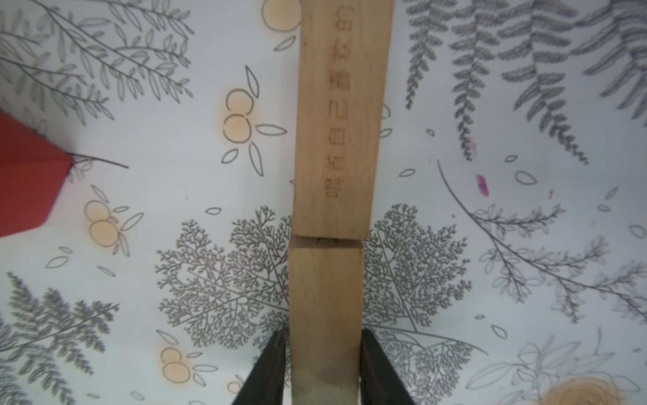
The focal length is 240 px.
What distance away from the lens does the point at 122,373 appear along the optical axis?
0.10 metres

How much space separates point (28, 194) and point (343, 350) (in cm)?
11.1

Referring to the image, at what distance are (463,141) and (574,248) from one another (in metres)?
0.06

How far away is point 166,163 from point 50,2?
0.181ft

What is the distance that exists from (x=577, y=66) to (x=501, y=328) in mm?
95

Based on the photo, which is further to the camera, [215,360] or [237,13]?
[215,360]

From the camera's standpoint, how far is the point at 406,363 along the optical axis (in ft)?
0.34

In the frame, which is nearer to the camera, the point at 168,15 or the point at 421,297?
the point at 168,15

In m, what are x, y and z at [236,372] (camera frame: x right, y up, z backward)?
(-0.037, -0.067, -0.102)

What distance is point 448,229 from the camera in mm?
94

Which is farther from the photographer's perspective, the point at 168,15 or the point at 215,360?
the point at 215,360

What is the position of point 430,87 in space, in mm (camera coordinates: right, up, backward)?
(37, 37, -84)

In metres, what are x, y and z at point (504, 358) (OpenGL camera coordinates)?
(0.078, -0.063, -0.106)

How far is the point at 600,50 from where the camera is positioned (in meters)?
0.09

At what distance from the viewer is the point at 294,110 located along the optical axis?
3.30 inches

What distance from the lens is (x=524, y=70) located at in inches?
3.34

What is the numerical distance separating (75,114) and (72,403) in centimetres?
11.2

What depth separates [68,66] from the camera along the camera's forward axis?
0.08 m

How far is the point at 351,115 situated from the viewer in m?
0.07

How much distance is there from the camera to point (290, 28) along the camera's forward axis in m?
0.08

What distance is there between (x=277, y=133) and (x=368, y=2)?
4.4 centimetres
